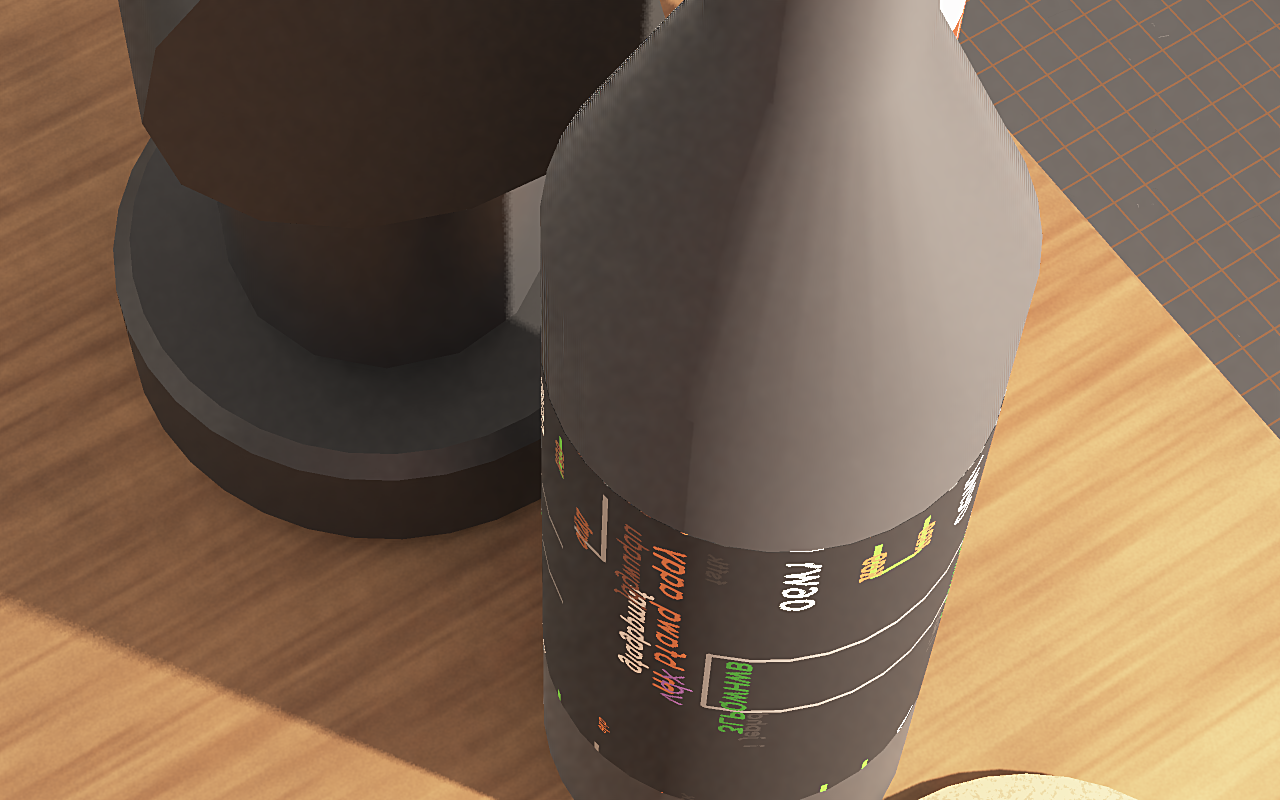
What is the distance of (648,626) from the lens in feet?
1.559

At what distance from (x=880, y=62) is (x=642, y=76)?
0.043 meters

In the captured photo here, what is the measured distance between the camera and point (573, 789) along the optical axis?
57.2cm

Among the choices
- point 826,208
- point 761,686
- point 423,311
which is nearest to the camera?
point 826,208

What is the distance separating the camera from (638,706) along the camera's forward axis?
1.660 ft

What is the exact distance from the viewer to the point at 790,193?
0.381 metres

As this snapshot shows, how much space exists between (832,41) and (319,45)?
0.127 m

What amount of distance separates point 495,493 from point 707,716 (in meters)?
0.110

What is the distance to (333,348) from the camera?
582 mm

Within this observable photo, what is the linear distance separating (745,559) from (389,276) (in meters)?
0.140

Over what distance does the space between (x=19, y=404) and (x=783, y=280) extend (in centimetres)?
27.7

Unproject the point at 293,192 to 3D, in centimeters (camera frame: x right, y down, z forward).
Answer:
(-6.1, -3.6, 49.5)

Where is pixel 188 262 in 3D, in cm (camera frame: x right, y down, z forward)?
(-9.6, -2.9, 59.6)

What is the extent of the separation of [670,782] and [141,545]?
14.0 cm

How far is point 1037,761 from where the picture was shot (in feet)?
1.914

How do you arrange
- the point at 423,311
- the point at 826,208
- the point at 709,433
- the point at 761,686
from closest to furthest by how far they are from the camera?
1. the point at 826,208
2. the point at 709,433
3. the point at 761,686
4. the point at 423,311

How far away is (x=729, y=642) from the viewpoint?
46.9 centimetres

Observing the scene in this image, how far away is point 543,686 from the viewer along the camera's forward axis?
1.931ft

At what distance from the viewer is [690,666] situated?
48.1 centimetres

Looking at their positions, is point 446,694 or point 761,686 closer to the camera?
point 761,686

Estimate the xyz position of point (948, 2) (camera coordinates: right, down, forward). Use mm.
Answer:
(60, -78, 550)

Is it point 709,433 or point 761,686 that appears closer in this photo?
point 709,433

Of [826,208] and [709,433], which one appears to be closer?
[826,208]
